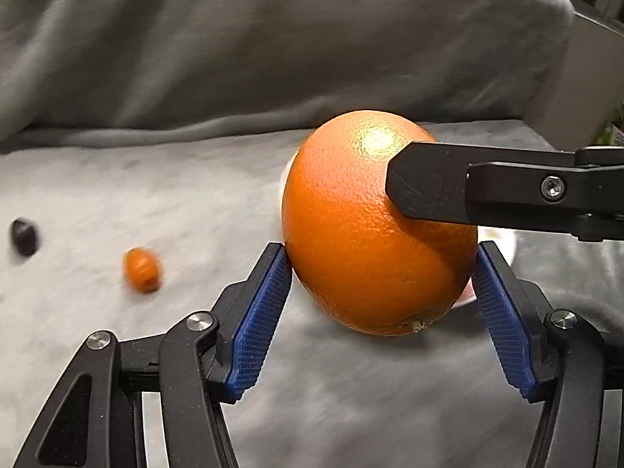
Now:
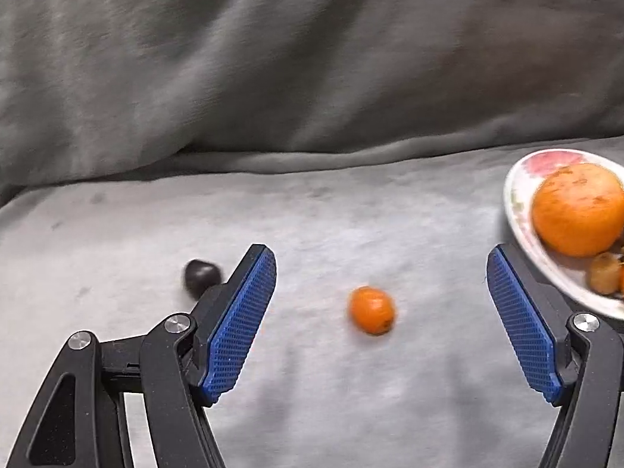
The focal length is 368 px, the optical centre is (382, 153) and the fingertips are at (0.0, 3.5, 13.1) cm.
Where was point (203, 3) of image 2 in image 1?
out of view
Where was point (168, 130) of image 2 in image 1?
[14, 108]
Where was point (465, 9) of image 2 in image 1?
out of view
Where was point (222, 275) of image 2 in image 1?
[39, 234]
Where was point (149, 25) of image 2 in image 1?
[1, 15]
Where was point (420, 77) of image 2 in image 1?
[219, 57]
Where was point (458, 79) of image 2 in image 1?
[259, 58]
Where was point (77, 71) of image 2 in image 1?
out of view
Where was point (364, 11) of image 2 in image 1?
out of view
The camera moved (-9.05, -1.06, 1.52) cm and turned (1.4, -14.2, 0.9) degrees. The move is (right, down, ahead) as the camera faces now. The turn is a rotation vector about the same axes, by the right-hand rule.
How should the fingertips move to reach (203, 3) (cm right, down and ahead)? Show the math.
Match in image 1: out of view, so can't triangulate
Depth by eye: about 20.1 cm
Right of the camera: about -11.4 cm
Down from the camera: about -9.6 cm
From the fingertips = (right, down, depth) - fingertips = (-11.4, -9.6, 20.1) - (0.0, 3.5, 13.1) = (-11.4, -13.1, 7.0) cm
If I closed now, would that point be between the fingertips? no
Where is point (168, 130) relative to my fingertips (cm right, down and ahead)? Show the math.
Match in image 1: (14, 108)
Lens distortion: too large to triangulate
Depth by eye: about 23.5 cm
Right of the camera: about -15.5 cm
Down from the camera: about -1.7 cm
From the fingertips = (right, down, depth) - fingertips = (-15.5, -1.7, 23.5) - (0.0, 3.5, 13.1) = (-15.5, -5.2, 10.4) cm
If I closed now, would that point be between the fingertips? no
